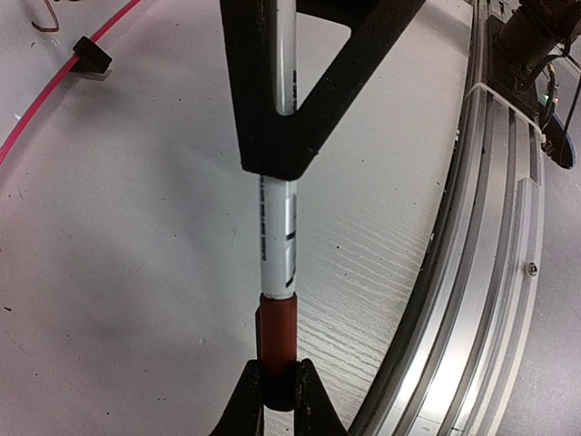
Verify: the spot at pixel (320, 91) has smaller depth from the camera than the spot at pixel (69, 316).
Yep.
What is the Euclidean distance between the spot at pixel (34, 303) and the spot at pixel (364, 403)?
0.197 m.
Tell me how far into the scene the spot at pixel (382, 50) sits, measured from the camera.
0.064 m.
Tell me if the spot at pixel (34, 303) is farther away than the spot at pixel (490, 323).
Nope.
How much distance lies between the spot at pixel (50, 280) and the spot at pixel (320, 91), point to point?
0.176 m.
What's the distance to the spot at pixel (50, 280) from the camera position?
0.142 m.
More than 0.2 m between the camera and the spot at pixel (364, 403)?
Nope.
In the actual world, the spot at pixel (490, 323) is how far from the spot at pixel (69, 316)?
0.253 m.
